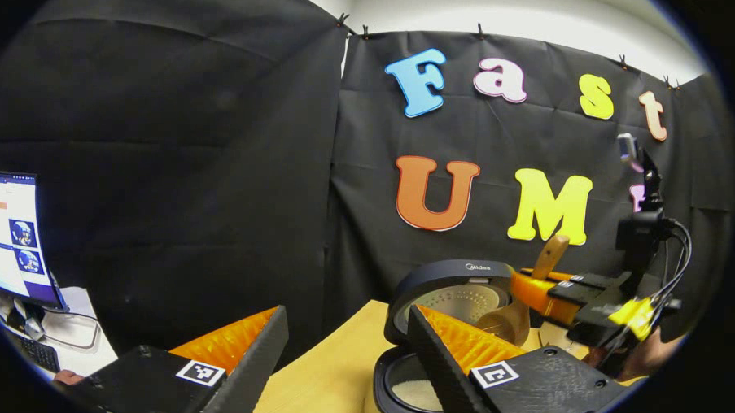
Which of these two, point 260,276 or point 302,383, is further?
point 260,276

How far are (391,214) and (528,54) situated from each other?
97.1cm

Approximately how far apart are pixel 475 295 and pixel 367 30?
1.31 meters

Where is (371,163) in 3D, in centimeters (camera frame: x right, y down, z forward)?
(1.7, -19.0, 100.7)

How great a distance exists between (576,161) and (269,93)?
3.685ft

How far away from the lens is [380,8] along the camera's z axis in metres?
1.00

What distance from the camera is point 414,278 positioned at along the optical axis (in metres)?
0.35

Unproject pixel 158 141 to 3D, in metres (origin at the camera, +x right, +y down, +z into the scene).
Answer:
(-0.517, -0.178, 0.470)

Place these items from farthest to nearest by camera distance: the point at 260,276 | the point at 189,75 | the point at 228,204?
the point at 260,276 > the point at 228,204 > the point at 189,75

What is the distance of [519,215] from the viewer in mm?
828

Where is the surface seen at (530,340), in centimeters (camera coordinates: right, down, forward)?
(51.9, 48.5, 59.9)

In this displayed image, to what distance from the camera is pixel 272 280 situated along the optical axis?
86.3 cm

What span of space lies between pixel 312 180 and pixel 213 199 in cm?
40.4

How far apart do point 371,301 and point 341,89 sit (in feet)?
3.24

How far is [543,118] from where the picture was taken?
765 millimetres

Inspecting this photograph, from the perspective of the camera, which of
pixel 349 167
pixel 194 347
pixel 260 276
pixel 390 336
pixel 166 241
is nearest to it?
pixel 194 347

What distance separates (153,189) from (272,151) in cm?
40.8

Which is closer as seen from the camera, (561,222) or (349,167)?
(561,222)

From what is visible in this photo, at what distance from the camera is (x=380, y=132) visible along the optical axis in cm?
100.8

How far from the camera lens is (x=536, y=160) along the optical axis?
2.617ft

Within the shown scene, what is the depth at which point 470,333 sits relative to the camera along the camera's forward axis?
0.11m

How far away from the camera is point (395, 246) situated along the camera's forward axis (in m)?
0.98

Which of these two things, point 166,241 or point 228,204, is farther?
point 228,204
